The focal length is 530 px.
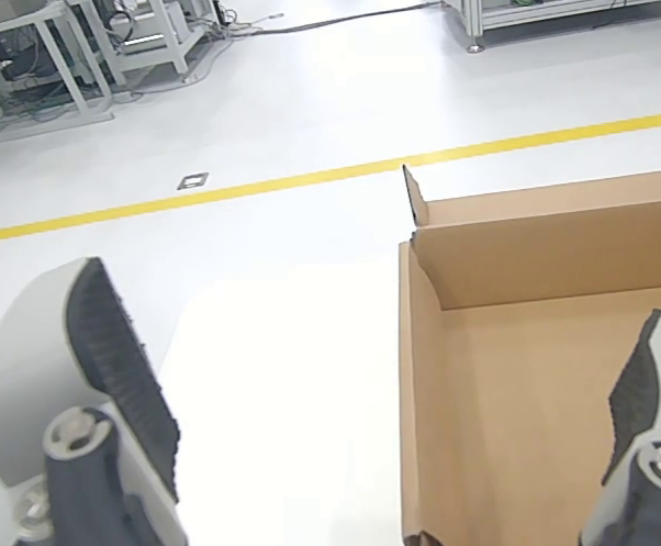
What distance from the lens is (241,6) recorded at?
180.66 inches

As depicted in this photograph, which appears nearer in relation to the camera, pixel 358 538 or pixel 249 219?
pixel 358 538

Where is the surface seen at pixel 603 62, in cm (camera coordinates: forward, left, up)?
(244.6, -132.1, 102.7)

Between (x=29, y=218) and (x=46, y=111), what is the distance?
142.8cm

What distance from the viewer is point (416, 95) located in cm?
259.8

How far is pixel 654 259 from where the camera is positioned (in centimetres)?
35.3

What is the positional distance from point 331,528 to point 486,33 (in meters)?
3.286

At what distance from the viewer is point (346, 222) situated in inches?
74.29

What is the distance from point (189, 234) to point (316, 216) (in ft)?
1.641

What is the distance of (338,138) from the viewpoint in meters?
2.410

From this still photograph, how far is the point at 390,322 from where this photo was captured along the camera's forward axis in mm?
409

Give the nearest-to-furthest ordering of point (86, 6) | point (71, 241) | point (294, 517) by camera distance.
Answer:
1. point (294, 517)
2. point (71, 241)
3. point (86, 6)

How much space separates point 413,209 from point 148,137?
2793 mm

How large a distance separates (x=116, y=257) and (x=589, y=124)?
192.9 centimetres

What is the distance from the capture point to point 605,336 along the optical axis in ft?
1.099

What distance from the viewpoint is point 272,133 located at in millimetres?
2610

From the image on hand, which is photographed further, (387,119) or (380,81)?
(380,81)

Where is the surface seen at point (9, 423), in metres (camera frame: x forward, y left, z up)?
(0.086, 0.052, -0.024)

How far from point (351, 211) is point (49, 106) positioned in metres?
2.734

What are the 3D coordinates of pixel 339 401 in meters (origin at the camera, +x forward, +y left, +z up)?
(0.357, -0.007, -0.088)

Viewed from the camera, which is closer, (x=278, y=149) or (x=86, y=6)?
(x=278, y=149)

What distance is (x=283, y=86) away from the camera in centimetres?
306.1

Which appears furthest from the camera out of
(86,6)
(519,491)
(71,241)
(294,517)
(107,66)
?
(107,66)
